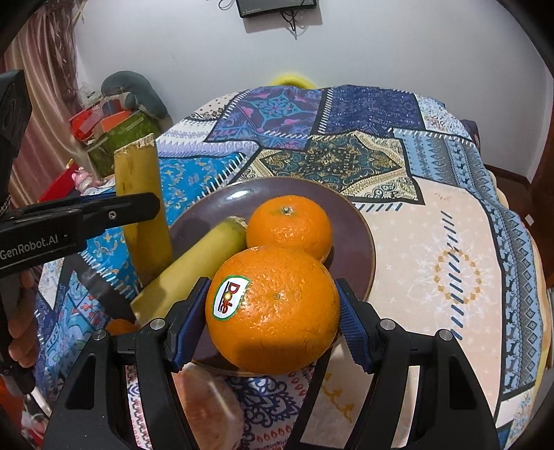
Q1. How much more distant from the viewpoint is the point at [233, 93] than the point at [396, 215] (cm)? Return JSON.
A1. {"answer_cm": 27.3}

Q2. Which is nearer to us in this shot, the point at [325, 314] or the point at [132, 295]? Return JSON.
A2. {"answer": "point at [325, 314]"}

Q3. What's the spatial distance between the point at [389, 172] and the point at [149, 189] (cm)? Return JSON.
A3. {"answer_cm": 26.2}

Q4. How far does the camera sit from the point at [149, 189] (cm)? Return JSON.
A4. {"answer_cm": 13.0}

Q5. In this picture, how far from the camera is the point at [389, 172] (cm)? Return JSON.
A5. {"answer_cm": 23.6}

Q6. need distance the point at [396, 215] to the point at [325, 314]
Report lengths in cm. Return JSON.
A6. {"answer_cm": 14.5}

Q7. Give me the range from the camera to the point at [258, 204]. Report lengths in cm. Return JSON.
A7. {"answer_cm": 21.8}

